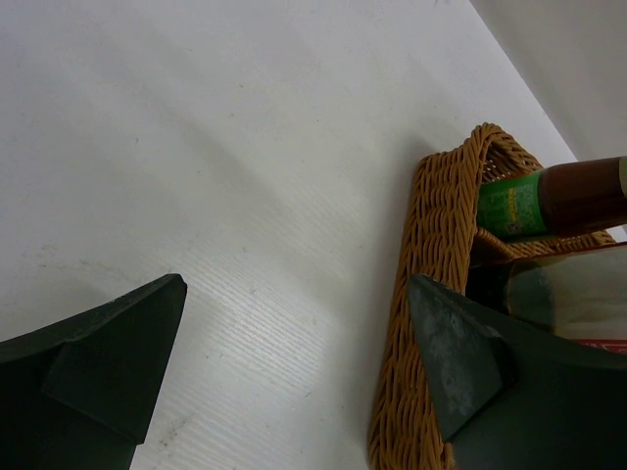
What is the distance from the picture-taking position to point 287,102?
272 mm

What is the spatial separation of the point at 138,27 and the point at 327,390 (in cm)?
25.0

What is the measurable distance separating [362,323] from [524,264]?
117 millimetres

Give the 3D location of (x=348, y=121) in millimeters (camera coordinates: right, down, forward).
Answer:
(33, -94, 302)

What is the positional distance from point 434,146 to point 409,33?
4.55 inches

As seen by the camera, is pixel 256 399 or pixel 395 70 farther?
pixel 395 70

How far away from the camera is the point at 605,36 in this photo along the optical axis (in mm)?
456

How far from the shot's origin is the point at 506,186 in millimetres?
287

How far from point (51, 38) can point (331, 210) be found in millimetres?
189

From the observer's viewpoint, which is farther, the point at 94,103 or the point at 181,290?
the point at 94,103

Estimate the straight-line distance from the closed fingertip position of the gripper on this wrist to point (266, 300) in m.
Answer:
0.091

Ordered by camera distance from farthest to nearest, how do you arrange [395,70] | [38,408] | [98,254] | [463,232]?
[395,70] → [463,232] → [98,254] → [38,408]

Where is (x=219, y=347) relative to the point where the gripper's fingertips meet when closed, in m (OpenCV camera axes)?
(-0.044, 0.044, 0.065)

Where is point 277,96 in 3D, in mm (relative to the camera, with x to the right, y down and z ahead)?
(-20, -101, 268)

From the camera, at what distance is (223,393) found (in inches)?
8.33

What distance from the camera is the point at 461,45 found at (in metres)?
0.424

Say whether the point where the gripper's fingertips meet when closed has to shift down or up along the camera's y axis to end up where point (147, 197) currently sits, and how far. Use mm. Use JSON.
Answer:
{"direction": "up", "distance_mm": 40}

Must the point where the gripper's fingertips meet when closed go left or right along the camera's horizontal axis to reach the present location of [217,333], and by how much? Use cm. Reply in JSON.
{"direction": "left", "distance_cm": 4.6}

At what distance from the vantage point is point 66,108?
0.631 ft

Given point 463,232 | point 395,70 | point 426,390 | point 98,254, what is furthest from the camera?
point 395,70

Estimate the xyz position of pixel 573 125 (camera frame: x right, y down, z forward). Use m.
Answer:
(0.392, -0.168, 0.554)

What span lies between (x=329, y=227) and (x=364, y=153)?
7.5cm

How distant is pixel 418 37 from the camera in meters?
0.379

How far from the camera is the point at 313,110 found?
28.4 centimetres

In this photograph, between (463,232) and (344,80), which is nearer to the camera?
(463,232)

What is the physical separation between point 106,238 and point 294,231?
0.113m

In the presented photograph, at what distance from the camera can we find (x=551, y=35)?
480mm
